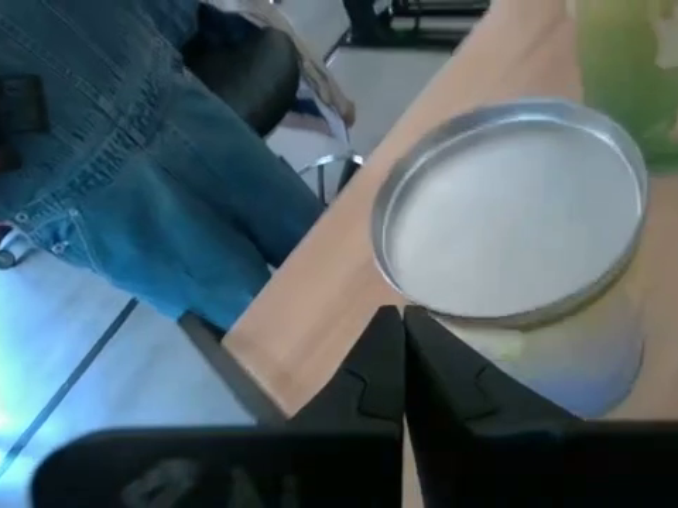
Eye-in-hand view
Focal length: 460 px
point <236, 102> rearward offset from point <456, 65>:
27.6 inches
point <216, 75> distance from lens:
43.6 inches
point <95, 381> depth value:
75.9 inches
point <72, 425> camera range:
73.2 inches
point <486, 33> camera depth:
11.6 inches
point <321, 233> camera depth:
10.8 inches
